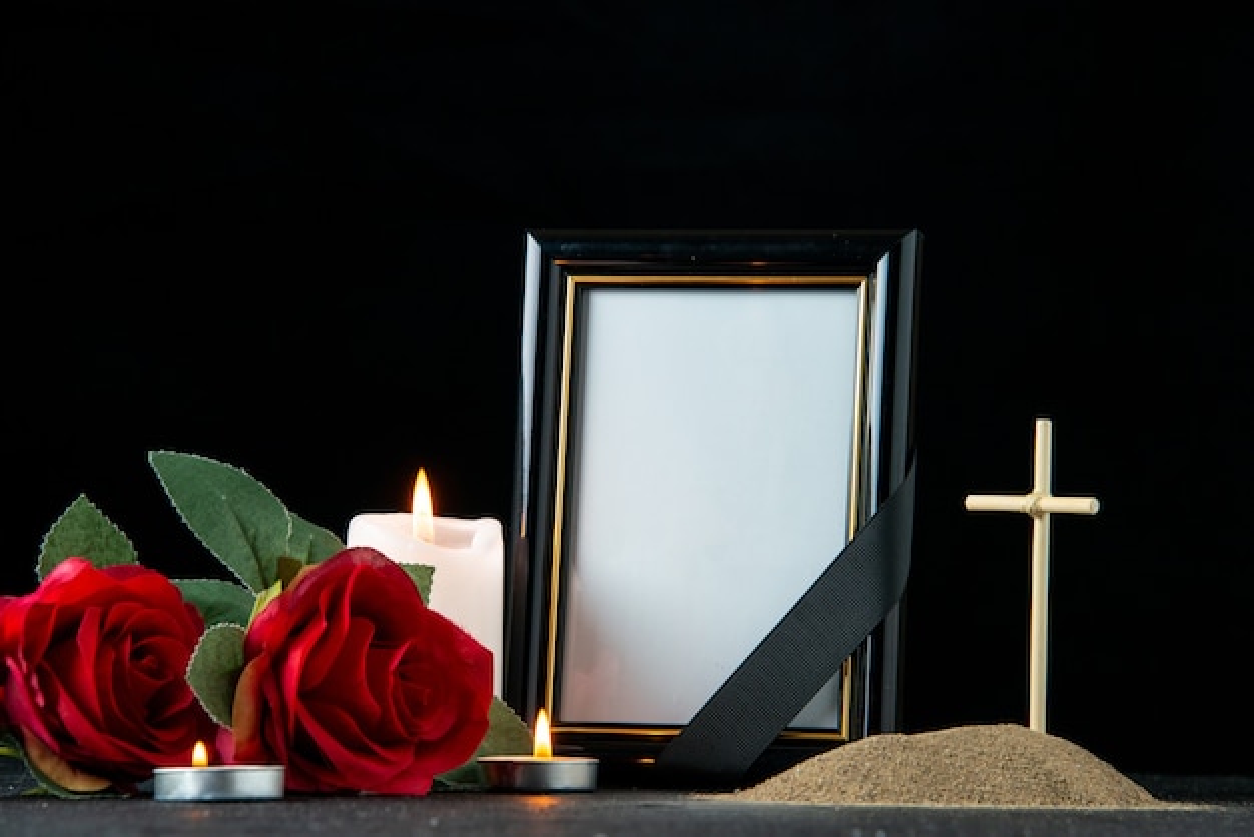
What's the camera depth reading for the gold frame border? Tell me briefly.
Its depth is about 114.6 centimeters.
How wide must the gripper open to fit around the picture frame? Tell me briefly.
It's about 12.0 centimeters across.
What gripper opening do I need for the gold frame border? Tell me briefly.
Probably around 10.4 centimeters.
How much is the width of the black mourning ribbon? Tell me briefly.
I'd estimate 2.4 centimeters.
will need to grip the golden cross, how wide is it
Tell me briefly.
About 4.3 centimeters, judging by the image.
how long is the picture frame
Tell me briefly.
My estimate is 18.4 centimeters.
